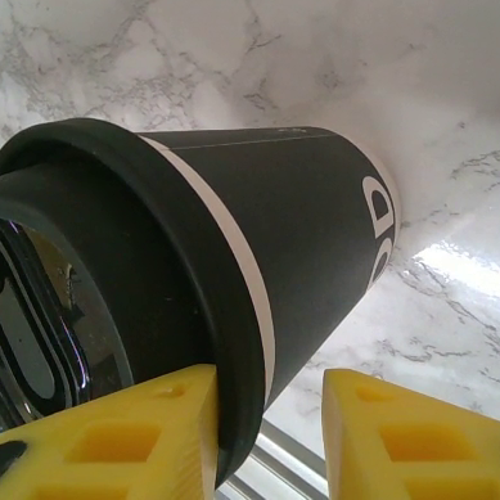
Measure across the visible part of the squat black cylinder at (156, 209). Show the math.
Real span: about 7.7 cm
Opposite edges: (45, 123), (323, 340)
Apparent span = sqrt((323 - 45)^2 + (340 - 123)^2) = 353 px
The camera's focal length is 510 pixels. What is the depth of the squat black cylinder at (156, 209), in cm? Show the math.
Depth = focal length * real span / apparent span = 510 * 7.7 / 353 = 11.1 cm
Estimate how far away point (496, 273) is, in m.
0.165
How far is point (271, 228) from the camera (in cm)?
10.5
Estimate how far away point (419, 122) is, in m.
0.169
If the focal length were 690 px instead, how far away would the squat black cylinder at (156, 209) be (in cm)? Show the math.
Depth = focal length * real span / apparent span = 690 * 7.7 / 353 = 15.1 cm
